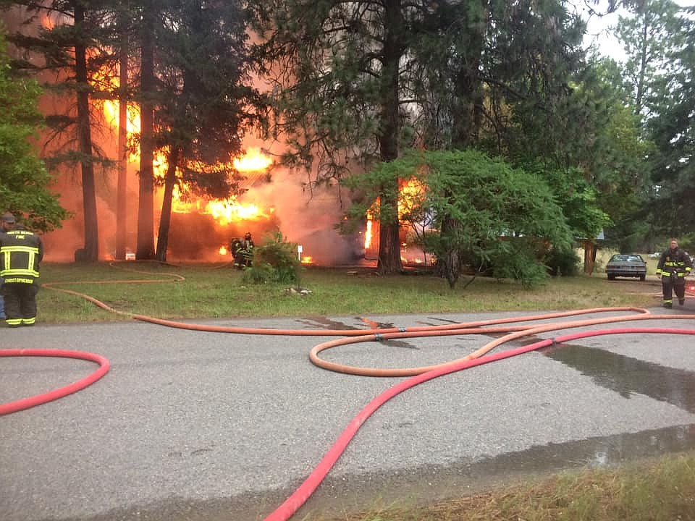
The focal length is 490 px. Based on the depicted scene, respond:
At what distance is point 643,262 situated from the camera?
2153 centimetres

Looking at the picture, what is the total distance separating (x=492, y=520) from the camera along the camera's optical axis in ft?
7.22

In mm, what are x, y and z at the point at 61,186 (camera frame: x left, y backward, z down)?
(14661, -25297, -3800)

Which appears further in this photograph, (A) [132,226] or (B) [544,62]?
(A) [132,226]

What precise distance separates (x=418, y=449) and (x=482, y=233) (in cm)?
929

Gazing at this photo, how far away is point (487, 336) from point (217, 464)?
4.67m

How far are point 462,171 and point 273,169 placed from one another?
807cm

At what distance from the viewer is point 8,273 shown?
6.59m

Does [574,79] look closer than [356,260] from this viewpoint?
Yes

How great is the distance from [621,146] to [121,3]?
22.6m

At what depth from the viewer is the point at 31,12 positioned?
74.3 feet

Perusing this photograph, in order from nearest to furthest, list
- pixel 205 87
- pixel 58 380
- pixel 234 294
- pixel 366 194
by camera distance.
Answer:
pixel 58 380 < pixel 234 294 < pixel 366 194 < pixel 205 87

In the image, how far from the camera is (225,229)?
1053 inches

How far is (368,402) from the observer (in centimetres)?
382

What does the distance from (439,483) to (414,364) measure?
2367mm

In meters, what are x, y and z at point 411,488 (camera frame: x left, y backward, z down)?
(-0.33, -2.53, 1.17)

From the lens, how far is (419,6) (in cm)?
1609

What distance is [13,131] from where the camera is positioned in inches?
343

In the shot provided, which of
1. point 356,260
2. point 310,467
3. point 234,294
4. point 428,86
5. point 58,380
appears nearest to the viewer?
point 310,467

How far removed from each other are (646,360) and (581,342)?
1.01m

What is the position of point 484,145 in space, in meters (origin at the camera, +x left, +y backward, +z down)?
(-4.56, -16.44, -3.84)

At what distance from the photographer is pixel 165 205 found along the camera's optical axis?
66.4 feet

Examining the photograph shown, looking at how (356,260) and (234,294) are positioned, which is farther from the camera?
(356,260)
